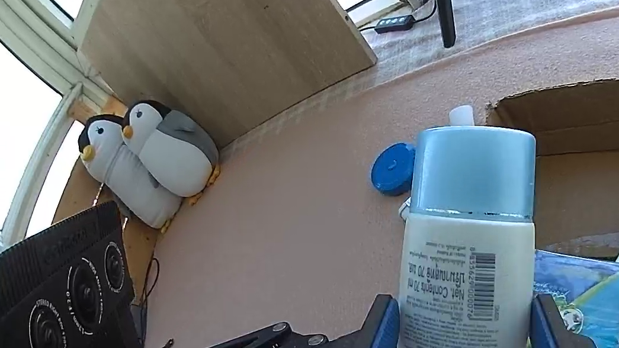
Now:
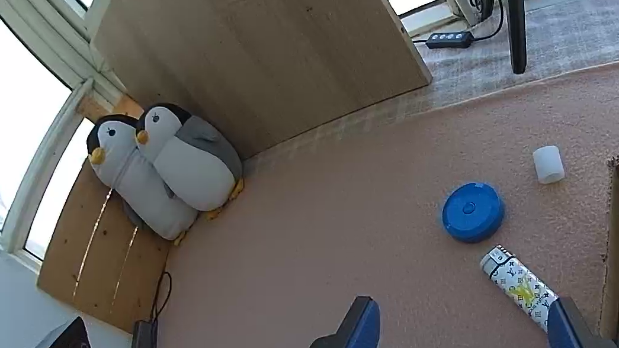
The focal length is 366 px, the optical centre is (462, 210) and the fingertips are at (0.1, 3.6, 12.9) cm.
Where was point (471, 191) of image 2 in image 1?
[395, 151]
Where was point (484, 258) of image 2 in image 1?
[402, 206]
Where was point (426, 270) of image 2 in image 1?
[359, 223]
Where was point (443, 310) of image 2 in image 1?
[371, 256]
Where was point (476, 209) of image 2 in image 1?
[398, 166]
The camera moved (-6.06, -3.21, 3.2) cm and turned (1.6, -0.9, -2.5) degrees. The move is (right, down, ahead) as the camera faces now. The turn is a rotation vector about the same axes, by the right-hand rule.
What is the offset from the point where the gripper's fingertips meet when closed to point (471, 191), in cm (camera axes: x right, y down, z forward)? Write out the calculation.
Same point in image 1: (395, 151)
Lens distortion: small
Corrected for the turn = (395, 151) rotated by (-1.6, 0.9, 2.5) degrees = (404, 159)
Shift in x = 404 - 471 = -67 px
Pixels from centre = 404 - 462 = -58 px
Depth = (focal length × move right - pixels from centre × move ahead) / shift = (366 × (-6.06) - (-58) × 3.2) / (-67) = (-2217.96 - (-185.6)) / (-67) = -2032.36 / (-67) = 30.3 cm
Right of the camera = (x - centre x) × depth / focal length = (471 - 462) × 30.3 / 366 = 0.7 cm
Down from the camera = (y - centre y) × depth / focal length = (191 - 210) × 30.3 / 366 = -1.6 cm
Offset = (right, down, depth) - fingertips = (0.7, -1.6, 30.3) - (0.1, 3.6, 12.9) = (0.6, -5.2, 17.4) cm
Between the fingers? no
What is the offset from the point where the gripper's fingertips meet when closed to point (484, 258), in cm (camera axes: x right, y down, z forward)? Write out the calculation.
Same point in image 1: (402, 206)
Lens distortion: small
Corrected for the turn = (402, 206) rotated by (-1.6, 0.9, 2.5) degrees = (408, 214)
Shift in x = 408 - 484 = -76 px
Pixels from centre = 408 - 462 = -54 px
Depth = (focal length × move right - pixels from centre × move ahead) / shift = (366 × (-6.06) - (-54) × 3.2) / (-76) = (-2217.96 - (-172.8)) / (-76) = -2045.16 / (-76) = 26.9 cm
Right of the camera = (x - centre x) × depth / focal length = (484 - 462) × 26.9 / 366 = 1.6 cm
Down from the camera = (y - centre y) × depth / focal length = (258 - 210) × 26.9 / 366 = 3.5 cm
Offset = (right, down, depth) - fingertips = (1.6, 3.5, 26.9) - (0.1, 3.6, 12.9) = (1.5, -0.1, 14.0) cm
Between the fingers? no
